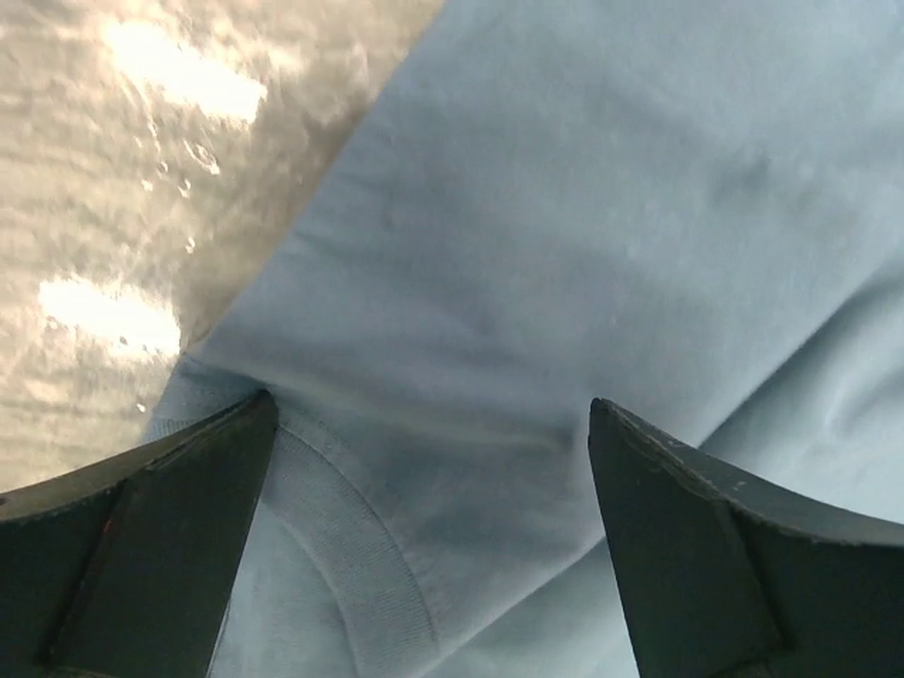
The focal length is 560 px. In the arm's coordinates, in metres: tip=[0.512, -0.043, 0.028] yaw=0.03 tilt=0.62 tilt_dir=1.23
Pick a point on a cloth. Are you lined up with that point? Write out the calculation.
Cloth: pixel (632, 204)
Going straight down, the gripper lands at: (421, 395)
Error right in the picture ~ 0.065 m
Error up in the picture ~ 0.052 m
Picture right, in the arm's axes = (cos(yaw), sin(yaw)) = (cos(0.03), sin(0.03)) = (1.000, 0.030)
Picture up, in the arm's axes = (-sin(yaw), cos(yaw)) = (-0.030, 1.000)
Move = error right * picture right + error up * picture up = 0.065 * (1.000, 0.030) + 0.052 * (-0.030, 1.000) = (0.063, 0.054) m
Target = tip + move = (0.512, -0.043) + (0.063, 0.054) = (0.575, 0.011) m
Distance to move = sqrt(0.063**2 + 0.054**2) = 0.083 m
Lined up (within 0.02 m)? 0.083 >= 0.02, so no
